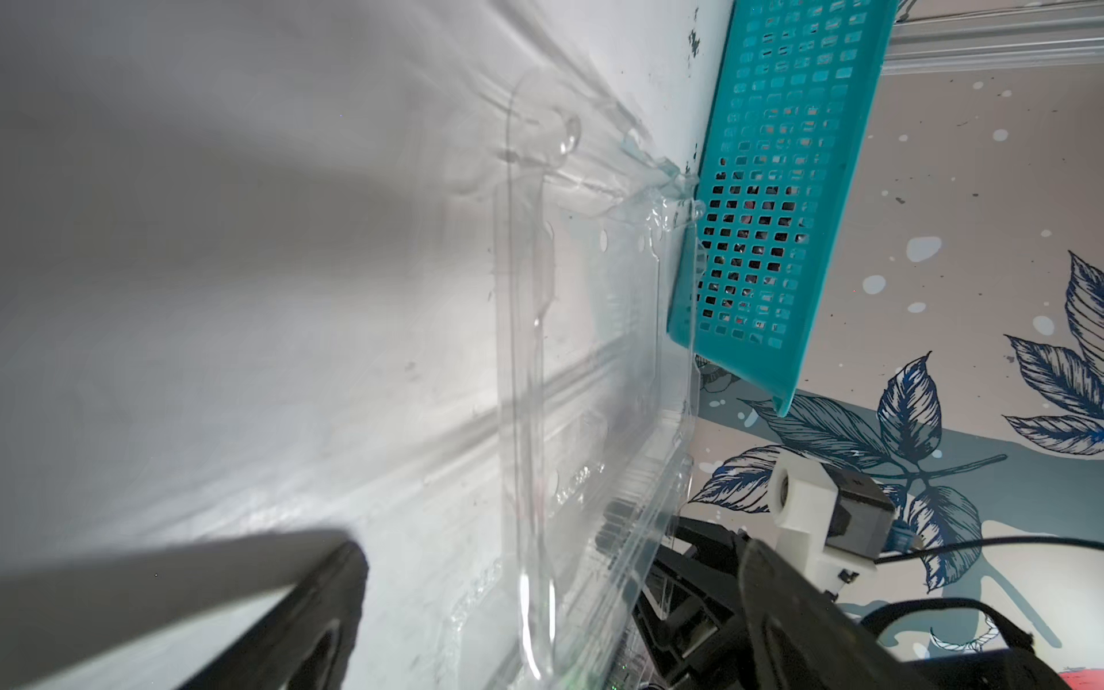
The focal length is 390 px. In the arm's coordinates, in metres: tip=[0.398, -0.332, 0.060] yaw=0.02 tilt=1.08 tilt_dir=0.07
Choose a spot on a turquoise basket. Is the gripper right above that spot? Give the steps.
Turquoise basket: at (807, 49)
Spot straight below the gripper: (424, 492)
Gap right in the image: about 0.325 m
Gap up in the image: about 0.147 m
Image right, in the arm's axes = (cos(yaw), sin(yaw)) = (cos(0.02), sin(0.02)) = (1.000, 0.020)
Image up, in the arm's axes = (-sin(yaw), cos(yaw)) = (-0.020, 1.000)
Move = gap right * image right + gap up * image up = 0.325 * (1.000, 0.020) + 0.147 * (-0.020, 1.000) = (0.322, 0.153) m
Goal = tip + move = (0.398, -0.332) + (0.322, 0.153) = (0.720, -0.179) m
Length of the move = sqrt(0.322^2 + 0.153^2) = 0.357 m
Lined up (within 0.02 m)? 0.357 >= 0.02, so no
